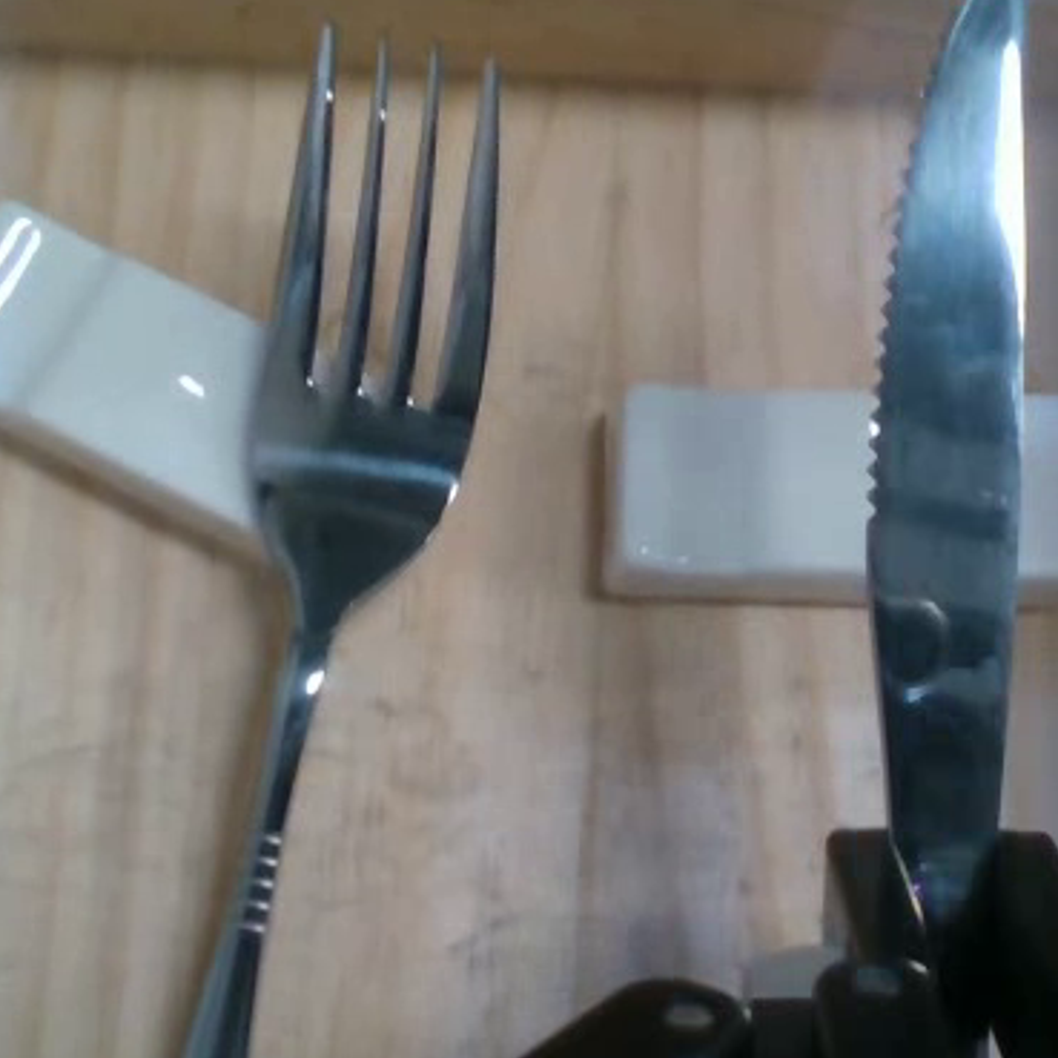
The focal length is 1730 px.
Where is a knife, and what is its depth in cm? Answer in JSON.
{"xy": [950, 506], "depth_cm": 17.1}
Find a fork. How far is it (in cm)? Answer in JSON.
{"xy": [348, 534], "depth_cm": 26.2}
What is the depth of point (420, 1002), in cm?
26.7
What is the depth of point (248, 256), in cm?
29.5
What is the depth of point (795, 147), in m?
0.305
